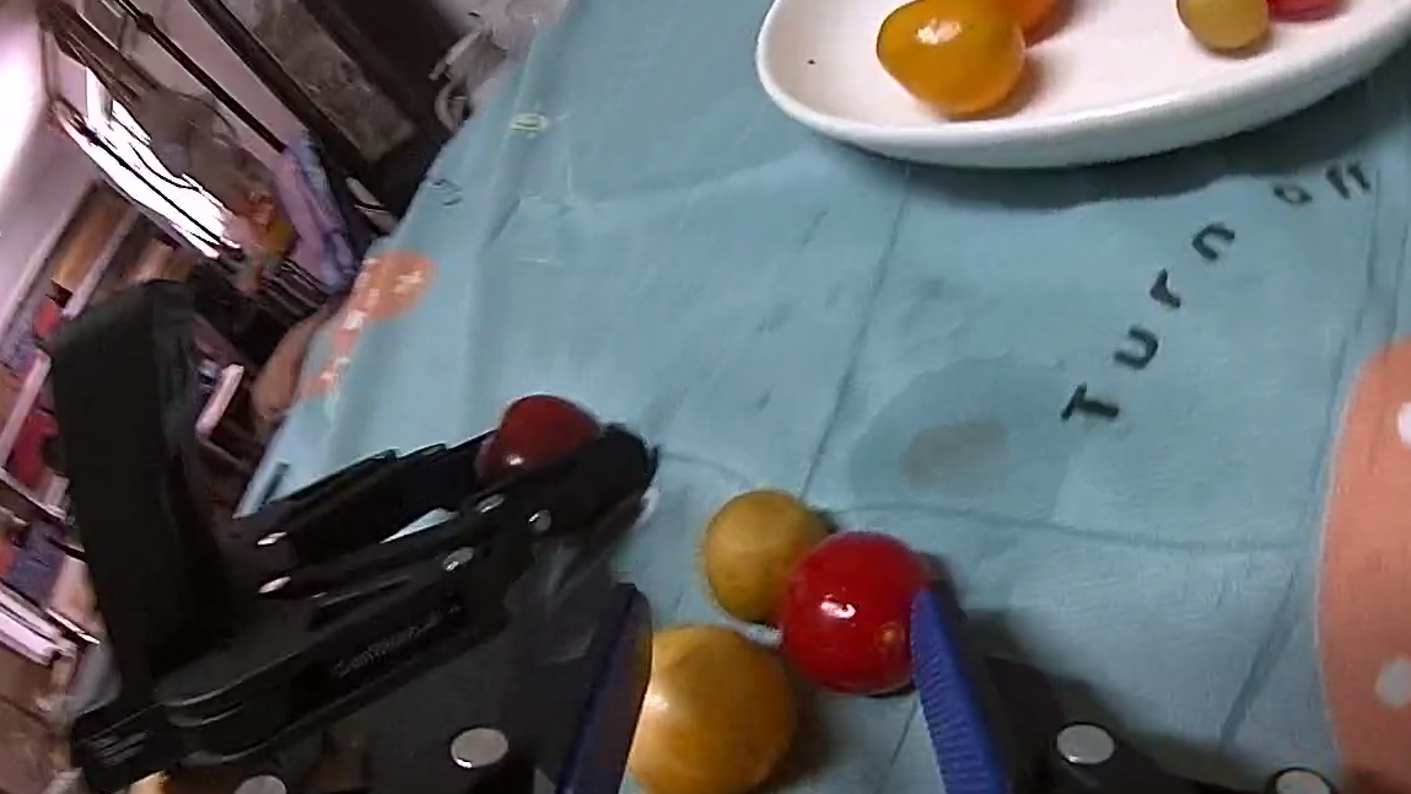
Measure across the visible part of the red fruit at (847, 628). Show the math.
True size ≈ 2.9 cm
Endpoints: (836, 689), (865, 532)
Size in the image = √((865 - 836)² + (689 - 532)²) = 160 px
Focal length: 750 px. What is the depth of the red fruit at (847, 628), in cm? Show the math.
Depth = focal length × true size / size in the image = 750 × 2.9 / 160 = 13.6 cm
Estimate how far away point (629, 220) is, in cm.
30.6
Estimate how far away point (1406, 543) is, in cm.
8.8
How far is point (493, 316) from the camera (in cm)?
33.0
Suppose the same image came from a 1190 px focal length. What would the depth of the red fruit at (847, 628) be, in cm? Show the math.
Depth = focal length × true size / size in the image = 1190 × 2.9 / 160 = 21.6 cm
